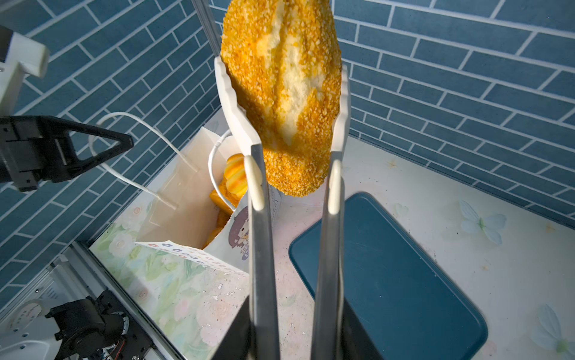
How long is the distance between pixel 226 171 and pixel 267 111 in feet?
0.922

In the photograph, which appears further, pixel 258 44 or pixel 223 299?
pixel 223 299

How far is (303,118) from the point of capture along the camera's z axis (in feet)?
0.379

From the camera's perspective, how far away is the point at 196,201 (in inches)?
15.97

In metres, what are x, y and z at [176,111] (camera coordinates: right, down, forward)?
(-0.403, -0.252, 0.704)

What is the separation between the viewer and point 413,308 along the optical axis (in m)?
0.443

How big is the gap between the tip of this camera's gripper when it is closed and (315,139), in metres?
0.085

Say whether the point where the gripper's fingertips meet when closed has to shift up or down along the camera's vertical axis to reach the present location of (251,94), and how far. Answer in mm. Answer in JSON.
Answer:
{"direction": "up", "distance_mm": 99}

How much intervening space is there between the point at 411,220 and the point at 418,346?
259 millimetres

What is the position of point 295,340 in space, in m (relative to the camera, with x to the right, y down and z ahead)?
(0.005, 0.314, 0.447)

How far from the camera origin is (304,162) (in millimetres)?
130

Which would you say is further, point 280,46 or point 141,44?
point 141,44

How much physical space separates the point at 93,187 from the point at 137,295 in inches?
13.01

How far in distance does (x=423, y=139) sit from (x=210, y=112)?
2.479 feet

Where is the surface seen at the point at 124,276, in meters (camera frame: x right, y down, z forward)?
(-0.462, 0.225, 0.555)

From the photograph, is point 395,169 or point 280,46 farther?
point 395,169

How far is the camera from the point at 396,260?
490 millimetres

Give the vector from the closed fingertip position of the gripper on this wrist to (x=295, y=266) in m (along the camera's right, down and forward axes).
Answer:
(0.008, 0.130, 0.409)

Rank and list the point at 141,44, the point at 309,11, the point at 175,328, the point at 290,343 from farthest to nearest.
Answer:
the point at 141,44, the point at 175,328, the point at 290,343, the point at 309,11

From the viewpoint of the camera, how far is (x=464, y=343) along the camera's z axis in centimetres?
40.7

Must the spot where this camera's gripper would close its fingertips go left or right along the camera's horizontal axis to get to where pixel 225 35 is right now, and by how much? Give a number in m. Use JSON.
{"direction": "left", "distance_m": 0.036}

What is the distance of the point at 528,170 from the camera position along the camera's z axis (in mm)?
460

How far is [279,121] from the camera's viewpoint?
4.60 inches

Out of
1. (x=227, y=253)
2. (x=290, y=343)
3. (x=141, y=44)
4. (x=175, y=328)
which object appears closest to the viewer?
(x=227, y=253)

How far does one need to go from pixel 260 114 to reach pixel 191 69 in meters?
0.737

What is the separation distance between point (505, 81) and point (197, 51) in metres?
0.810

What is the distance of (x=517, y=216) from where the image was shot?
514 millimetres
